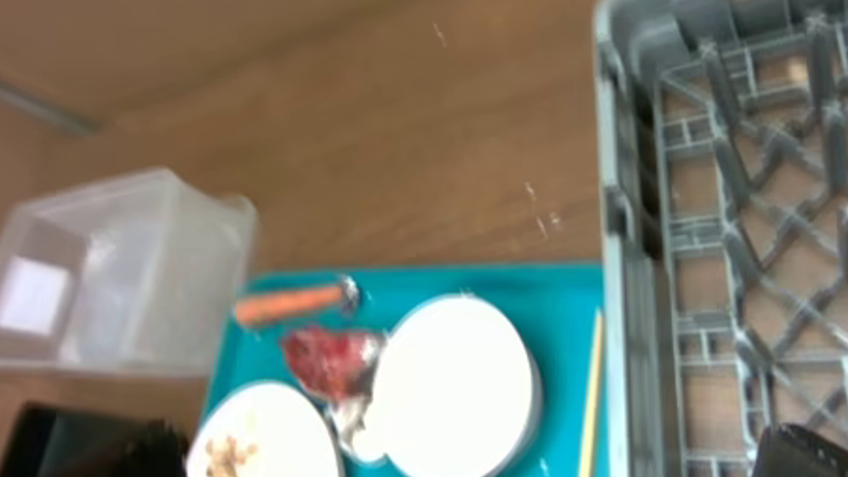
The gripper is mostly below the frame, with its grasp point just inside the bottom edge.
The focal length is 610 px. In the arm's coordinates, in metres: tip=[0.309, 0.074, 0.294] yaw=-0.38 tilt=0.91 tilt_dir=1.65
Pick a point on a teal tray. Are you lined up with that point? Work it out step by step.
Teal tray: at (545, 293)
Spot straight below the gripper: (732, 459)
Gap right in the image ≈ -0.115 m
Gap up in the image ≈ 0.111 m
Image right, in the arm's axes = (cos(yaw), sin(yaw)) = (cos(-0.38), sin(-0.38)) = (0.929, -0.371)
Image up, in the arm's axes = (-sin(yaw), cos(yaw)) = (0.371, 0.929)
Move = gap right · image right + gap up · image up = -0.115 · (0.929, -0.371) + 0.111 · (0.371, 0.929) = (-0.066, 0.146) m
Target = tip + move = (0.309, 0.074) + (-0.066, 0.146) = (0.243, 0.220) m
Distance to move = √((-0.066)² + 0.146²) = 0.160 m
Lined up (within 0.02 m)? 0.160 ≥ 0.02, so no
